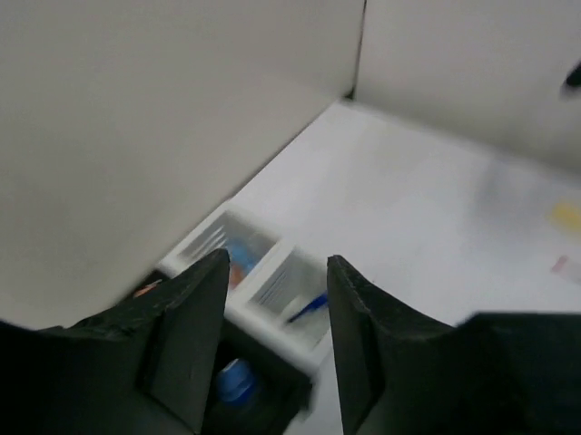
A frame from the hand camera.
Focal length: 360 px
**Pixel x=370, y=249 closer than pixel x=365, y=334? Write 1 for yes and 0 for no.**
0

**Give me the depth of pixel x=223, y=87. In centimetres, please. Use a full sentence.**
In camera coordinates, pixel x=223, y=87 has a depth of 47.3 cm.

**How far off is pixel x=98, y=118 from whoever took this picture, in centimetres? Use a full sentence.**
The distance from the camera to pixel x=98, y=118 is 33.8 cm.

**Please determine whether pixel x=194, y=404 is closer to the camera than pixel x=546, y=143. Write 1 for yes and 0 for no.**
1

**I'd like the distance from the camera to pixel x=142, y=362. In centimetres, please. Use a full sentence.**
The camera sees pixel x=142, y=362 at a depth of 6.7 cm.

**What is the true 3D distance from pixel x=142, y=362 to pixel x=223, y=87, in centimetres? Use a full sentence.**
Between pixel x=142, y=362 and pixel x=223, y=87, the distance is 45.9 cm.

